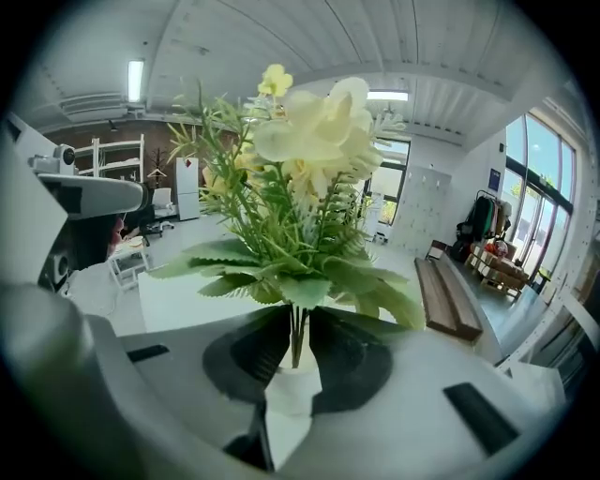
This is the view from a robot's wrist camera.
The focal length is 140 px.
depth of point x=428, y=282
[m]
Point x=428, y=282 sits about 1.509 meters away.
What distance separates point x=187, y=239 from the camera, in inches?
83.7 inches, roughly.
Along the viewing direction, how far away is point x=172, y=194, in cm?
272.8 centimeters, roughly.
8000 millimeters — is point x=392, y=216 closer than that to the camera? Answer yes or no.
yes
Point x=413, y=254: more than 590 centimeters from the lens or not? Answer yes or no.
no
